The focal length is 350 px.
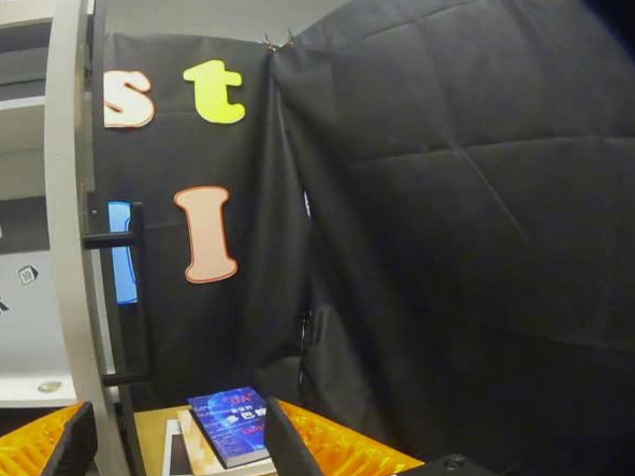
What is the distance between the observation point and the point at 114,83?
2.574ft

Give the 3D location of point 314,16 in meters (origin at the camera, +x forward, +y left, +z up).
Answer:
(1.028, -0.093, 0.894)

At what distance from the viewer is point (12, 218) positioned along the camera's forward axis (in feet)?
1.475

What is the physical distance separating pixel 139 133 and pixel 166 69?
28.9 centimetres

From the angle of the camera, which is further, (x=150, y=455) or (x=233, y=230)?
(x=233, y=230)

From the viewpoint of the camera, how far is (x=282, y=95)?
43.52 inches

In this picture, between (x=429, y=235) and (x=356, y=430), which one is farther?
(x=356, y=430)

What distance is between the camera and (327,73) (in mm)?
920

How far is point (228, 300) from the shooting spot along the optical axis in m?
1.004

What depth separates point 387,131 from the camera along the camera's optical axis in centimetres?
78.6

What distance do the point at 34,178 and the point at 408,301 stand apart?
2.829 feet

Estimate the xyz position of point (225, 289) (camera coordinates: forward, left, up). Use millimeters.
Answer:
(998, 273, -176)

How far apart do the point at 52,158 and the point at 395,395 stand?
0.939 meters

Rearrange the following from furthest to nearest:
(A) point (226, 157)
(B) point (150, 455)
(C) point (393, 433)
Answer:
(A) point (226, 157), (C) point (393, 433), (B) point (150, 455)

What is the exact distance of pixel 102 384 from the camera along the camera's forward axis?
0.130 meters

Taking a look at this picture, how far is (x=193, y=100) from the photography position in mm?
957

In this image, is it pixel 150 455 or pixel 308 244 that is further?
pixel 308 244

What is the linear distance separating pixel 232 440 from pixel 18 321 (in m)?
0.503

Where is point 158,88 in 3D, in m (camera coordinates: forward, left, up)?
(0.886, 0.434, 0.532)

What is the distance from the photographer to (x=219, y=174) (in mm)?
996

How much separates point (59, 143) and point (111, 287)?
27.5 cm

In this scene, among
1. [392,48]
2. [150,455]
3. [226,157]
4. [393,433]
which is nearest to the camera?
[150,455]

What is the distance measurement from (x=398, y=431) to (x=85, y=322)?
0.941 m
